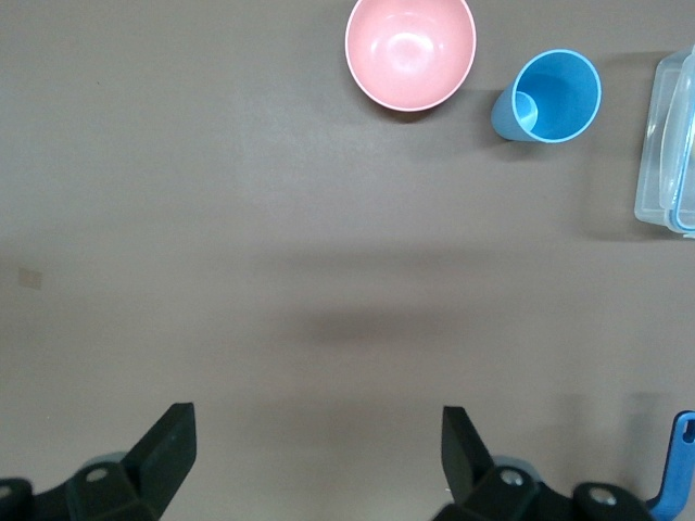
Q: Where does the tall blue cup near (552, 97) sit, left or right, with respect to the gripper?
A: right
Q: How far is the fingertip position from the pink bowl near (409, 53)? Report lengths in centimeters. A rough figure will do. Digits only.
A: 43
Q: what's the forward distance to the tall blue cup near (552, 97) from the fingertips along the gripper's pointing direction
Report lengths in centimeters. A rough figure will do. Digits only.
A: 31
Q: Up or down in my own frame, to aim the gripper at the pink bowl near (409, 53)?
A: up
